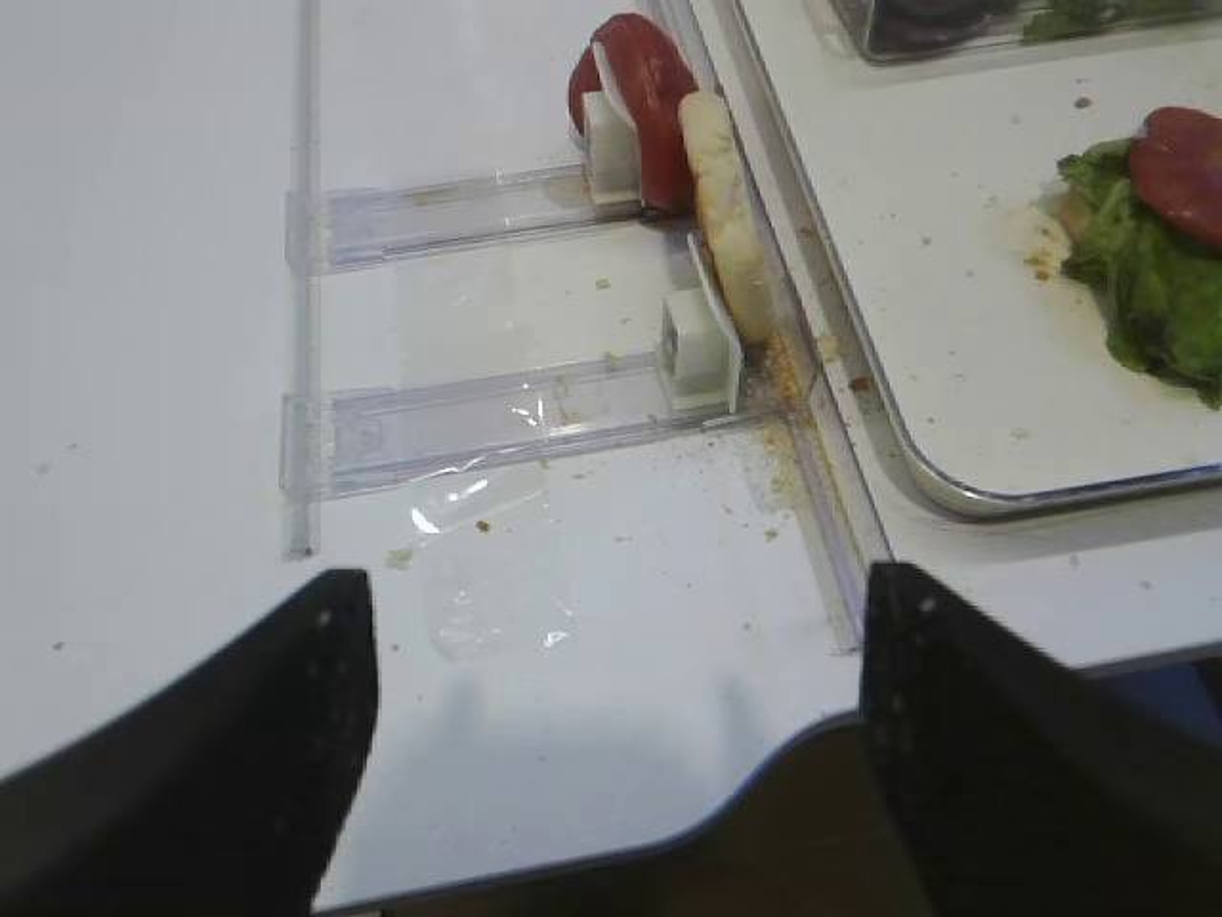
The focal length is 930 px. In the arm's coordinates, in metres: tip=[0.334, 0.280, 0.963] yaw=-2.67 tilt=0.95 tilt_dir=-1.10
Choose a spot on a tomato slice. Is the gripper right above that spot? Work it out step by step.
Tomato slice: pixel (1177, 157)
Going straight down, the gripper lands at: (616, 836)
Gap right in the image ≈ 0.203 m
Gap up in the image ≈ 0.215 m
Image right, in the arm's axes = (cos(yaw), sin(yaw)) = (cos(-2.67), sin(-2.67)) = (-0.891, -0.454)
Image up, in the arm's axes = (-sin(yaw), cos(yaw)) = (0.454, -0.891)
Move = gap right × image right + gap up × image up = 0.203 × (-0.891, -0.454) + 0.215 × (0.454, -0.891) = (-0.083, -0.284) m
Target = tip + move = (0.334, 0.280) + (-0.083, -0.284) = (0.251, -0.004) m
Length of the move = √((-0.083)² + (-0.284)²) = 0.296 m
Lined up (within 0.02 m)? 0.296 ≥ 0.02, so no
